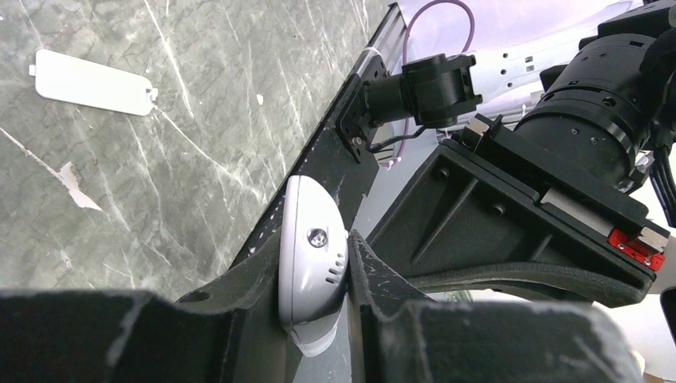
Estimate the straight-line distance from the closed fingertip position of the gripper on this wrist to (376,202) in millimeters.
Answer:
364

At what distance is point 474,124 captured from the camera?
0.502 ft

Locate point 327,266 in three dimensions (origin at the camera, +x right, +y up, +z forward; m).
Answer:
(-0.003, -0.020, 0.095)

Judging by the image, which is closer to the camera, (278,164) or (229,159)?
(229,159)

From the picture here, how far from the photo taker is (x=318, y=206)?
100 millimetres

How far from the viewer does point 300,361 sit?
1.108 feet

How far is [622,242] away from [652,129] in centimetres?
7.5

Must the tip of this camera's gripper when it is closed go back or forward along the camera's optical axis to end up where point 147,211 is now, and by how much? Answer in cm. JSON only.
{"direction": "forward", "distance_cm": 8.2}

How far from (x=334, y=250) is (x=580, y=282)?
0.355ft

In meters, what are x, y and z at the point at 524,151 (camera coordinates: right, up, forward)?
(0.081, 0.018, 0.148)

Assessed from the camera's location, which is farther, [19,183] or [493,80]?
[493,80]

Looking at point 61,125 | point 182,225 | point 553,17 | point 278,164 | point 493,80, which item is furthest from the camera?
point 553,17

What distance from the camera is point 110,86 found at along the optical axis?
21.6cm

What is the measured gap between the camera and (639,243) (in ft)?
0.434

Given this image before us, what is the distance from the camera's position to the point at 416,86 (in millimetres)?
428

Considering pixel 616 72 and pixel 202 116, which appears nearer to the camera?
pixel 616 72

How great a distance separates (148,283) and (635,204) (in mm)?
268

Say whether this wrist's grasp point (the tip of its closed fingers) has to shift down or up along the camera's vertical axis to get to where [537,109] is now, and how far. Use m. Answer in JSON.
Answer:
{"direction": "up", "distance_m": 0.062}

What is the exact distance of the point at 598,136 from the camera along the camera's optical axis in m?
0.159

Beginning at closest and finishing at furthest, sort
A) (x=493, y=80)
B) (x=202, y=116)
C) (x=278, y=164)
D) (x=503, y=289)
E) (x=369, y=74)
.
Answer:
1. (x=503, y=289)
2. (x=202, y=116)
3. (x=278, y=164)
4. (x=493, y=80)
5. (x=369, y=74)

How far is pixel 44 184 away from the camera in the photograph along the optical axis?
18.6cm

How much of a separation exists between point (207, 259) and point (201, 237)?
0.060 ft

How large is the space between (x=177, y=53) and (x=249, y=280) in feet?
0.781

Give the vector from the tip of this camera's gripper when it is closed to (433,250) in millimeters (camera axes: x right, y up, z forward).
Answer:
(50, -8, 8)

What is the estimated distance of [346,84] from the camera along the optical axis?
48.2 centimetres

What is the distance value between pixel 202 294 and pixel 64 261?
167mm

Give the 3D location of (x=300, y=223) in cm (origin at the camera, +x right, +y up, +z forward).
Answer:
(-1.0, -0.8, 9.6)
